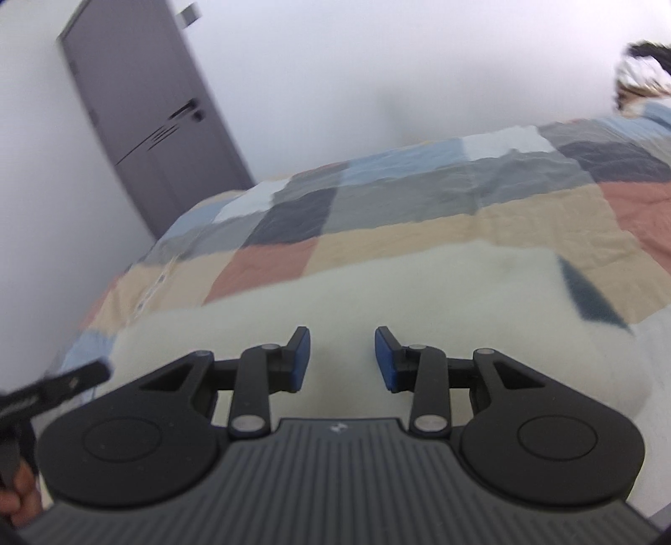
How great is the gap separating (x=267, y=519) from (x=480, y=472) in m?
0.036

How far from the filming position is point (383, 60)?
2.958 ft

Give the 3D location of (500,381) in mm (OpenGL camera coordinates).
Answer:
(41, -31, -69)

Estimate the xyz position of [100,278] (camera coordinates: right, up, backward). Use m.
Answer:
(-1.413, -0.089, -1.409)

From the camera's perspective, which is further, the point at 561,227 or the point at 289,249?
the point at 289,249

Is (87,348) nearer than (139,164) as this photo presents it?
Yes

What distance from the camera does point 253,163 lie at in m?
1.292

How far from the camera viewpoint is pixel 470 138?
581 millimetres

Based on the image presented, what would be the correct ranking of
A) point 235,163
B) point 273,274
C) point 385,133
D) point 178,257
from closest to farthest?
point 273,274
point 178,257
point 385,133
point 235,163

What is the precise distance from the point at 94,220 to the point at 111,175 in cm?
31.2

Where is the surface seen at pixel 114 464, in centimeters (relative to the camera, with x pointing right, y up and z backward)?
(-4.2, -3.7, -3.6)

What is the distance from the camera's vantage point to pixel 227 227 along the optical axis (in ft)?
2.273

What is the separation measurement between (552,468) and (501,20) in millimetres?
1168

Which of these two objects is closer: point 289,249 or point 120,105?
point 289,249

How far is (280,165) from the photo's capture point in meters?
1.270

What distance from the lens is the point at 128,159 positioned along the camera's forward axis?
4.703 ft

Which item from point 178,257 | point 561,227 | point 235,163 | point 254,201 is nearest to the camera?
point 561,227

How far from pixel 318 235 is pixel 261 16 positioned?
0.979 metres

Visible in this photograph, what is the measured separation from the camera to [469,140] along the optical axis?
57.4 centimetres

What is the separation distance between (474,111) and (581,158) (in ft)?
2.216

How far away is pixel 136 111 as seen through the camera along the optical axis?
1.218 metres

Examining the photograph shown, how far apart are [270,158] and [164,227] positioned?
3.092 feet

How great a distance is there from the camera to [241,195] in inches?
34.37
